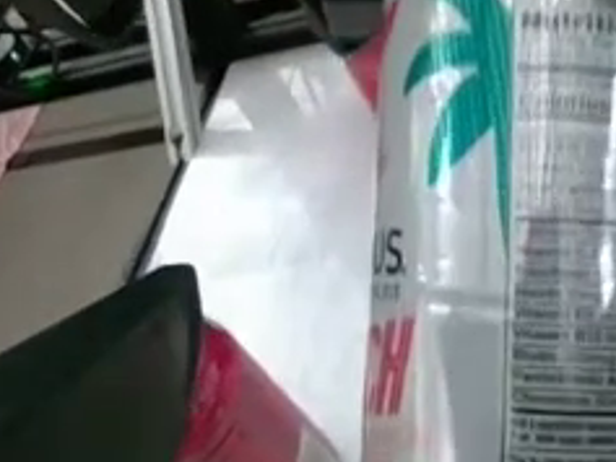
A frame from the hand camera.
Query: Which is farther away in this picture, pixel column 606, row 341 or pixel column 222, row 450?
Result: pixel column 222, row 450
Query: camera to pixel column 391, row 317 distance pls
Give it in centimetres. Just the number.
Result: 14.0
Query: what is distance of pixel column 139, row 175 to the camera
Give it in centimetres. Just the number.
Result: 213.6
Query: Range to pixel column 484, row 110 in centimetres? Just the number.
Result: 13.1
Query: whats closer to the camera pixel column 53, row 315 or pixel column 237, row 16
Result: pixel column 237, row 16
